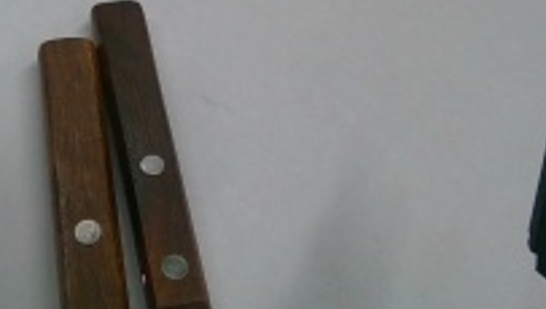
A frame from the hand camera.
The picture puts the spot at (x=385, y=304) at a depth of 6 inches.
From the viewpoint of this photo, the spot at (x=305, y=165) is 6 inches away.
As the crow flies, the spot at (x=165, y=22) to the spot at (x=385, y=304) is 4 inches.
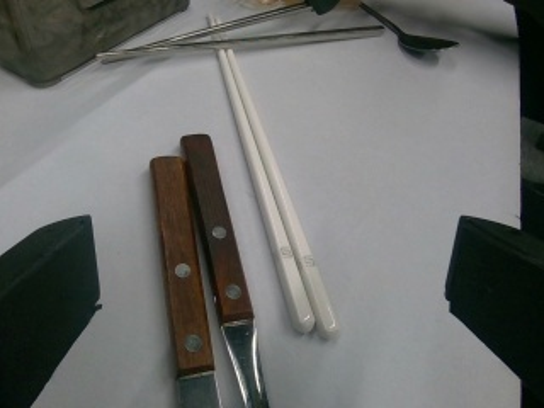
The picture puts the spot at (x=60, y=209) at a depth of 6 inches.
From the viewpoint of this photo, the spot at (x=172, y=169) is 7 inches away.
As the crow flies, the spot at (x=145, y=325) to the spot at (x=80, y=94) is 6 inches.
